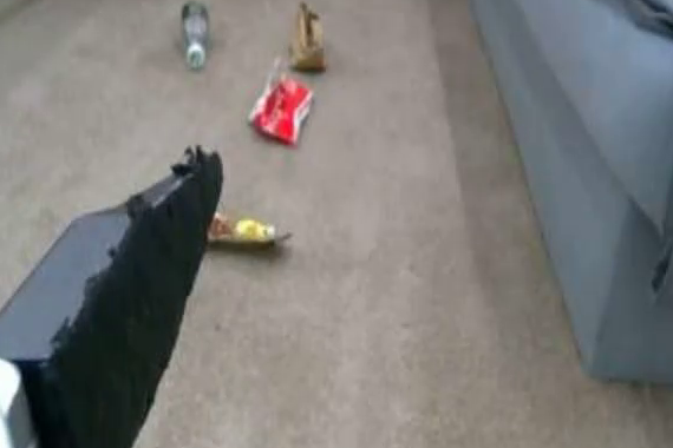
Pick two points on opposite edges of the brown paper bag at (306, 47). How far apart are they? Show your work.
Real size ≈ 14.6 cm
Edge pixels: (306, 5), (306, 72)
Apparent size = 72 − 5 = 67 px
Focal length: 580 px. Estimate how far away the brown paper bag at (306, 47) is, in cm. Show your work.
Depth = focal length × real size ÷ apparent size = 580 × 14.6 ÷ 67 = 126.4 cm
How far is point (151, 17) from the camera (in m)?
1.35
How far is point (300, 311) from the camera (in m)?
0.69
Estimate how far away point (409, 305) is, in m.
0.71
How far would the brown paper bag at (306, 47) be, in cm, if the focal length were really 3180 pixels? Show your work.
Depth = focal length × real size ÷ apparent size = 3180 × 14.6 ÷ 67 = 693.0 cm
